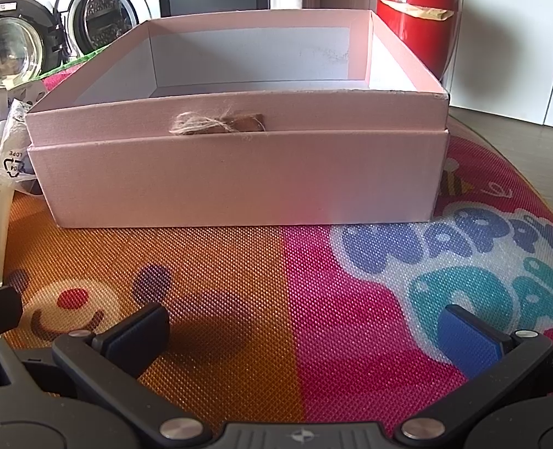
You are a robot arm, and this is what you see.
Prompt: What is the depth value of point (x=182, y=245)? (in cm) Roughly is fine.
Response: From where the picture was taken, point (x=182, y=245) is about 19 cm away.

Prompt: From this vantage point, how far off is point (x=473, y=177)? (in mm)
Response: The depth of point (x=473, y=177) is 231 mm.

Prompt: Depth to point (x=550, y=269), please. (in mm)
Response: Point (x=550, y=269) is at a depth of 170 mm.

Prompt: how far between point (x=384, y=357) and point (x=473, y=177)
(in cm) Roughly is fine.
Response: Taking depth into account, point (x=384, y=357) and point (x=473, y=177) are 14 cm apart.

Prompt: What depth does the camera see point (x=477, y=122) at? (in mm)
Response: From the lens, point (x=477, y=122) is about 1453 mm away.

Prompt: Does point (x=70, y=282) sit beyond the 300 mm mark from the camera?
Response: no

